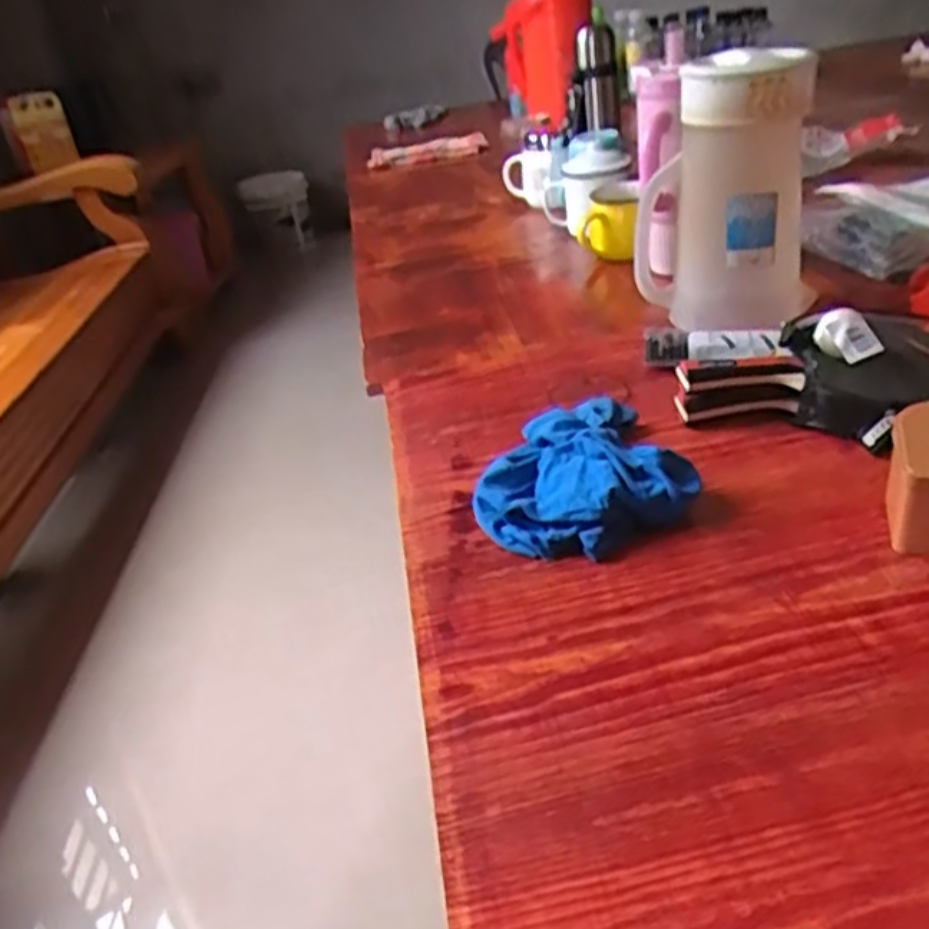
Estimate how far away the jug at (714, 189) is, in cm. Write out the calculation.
Endpoints: (730, 49), (717, 330)
Actual size ≈ 27.9 cm
Size in pixels = √((730 − 717)² + (330 − 49)²) = 281 px
Focal length ≈ 870 px
Distance from the camera = focal length × actual size ÷ size in pixels = 870 × 27.9 ÷ 281 = 86.4 cm
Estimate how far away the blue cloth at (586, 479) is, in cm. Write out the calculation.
Endpoints: (635, 411), (506, 551)
Actual size ≈ 14.5 cm
Size in pixels = √((635 − 506)² + (551 − 411)²) = 190 px
Distance from the camera = focal length × actual size ÷ size in pixels = 870 × 14.5 ÷ 190 = 66.4 cm
